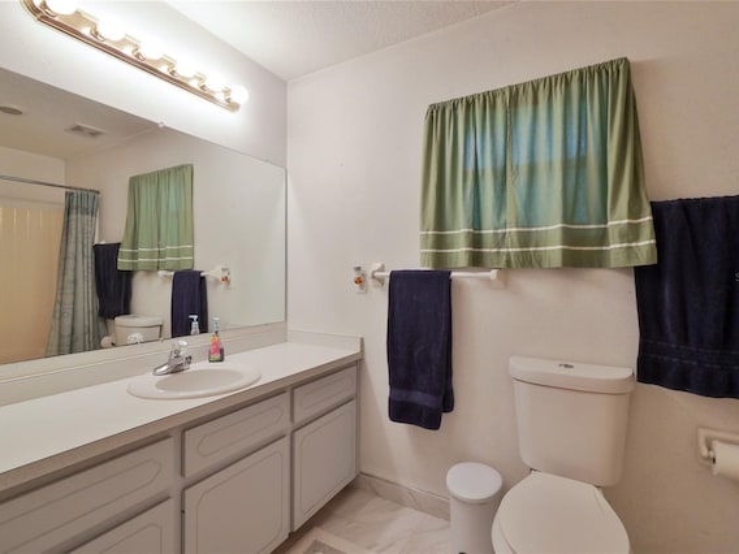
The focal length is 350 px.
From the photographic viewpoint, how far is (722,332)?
122 cm

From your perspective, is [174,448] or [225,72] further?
[225,72]

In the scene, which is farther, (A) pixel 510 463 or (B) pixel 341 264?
(B) pixel 341 264

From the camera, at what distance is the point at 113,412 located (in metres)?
1.08

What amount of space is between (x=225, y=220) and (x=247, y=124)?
1.87ft

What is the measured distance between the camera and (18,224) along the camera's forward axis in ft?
3.92

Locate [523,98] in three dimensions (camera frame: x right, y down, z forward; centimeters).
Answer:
(67, -78, 154)

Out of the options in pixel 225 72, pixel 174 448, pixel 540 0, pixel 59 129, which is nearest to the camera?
pixel 174 448

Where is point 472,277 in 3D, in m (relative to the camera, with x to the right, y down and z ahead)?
(0.48, 0.00, 1.65)

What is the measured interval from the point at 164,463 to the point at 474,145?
5.66 feet

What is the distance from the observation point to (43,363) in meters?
1.23

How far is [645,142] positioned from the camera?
1.37 m

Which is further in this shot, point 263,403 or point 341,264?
point 341,264

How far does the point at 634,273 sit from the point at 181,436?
67.9 inches

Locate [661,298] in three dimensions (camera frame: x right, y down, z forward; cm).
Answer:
(109, 8, 132)

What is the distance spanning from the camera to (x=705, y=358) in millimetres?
1245

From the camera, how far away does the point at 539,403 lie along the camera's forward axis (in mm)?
1406

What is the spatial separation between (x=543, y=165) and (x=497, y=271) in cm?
48

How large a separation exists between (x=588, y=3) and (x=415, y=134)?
2.77ft

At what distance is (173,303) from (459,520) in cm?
160

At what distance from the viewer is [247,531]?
1.31 metres

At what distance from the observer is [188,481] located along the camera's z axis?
3.70 ft

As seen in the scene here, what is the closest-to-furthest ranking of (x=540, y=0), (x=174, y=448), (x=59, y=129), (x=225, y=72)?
(x=174, y=448), (x=59, y=129), (x=540, y=0), (x=225, y=72)
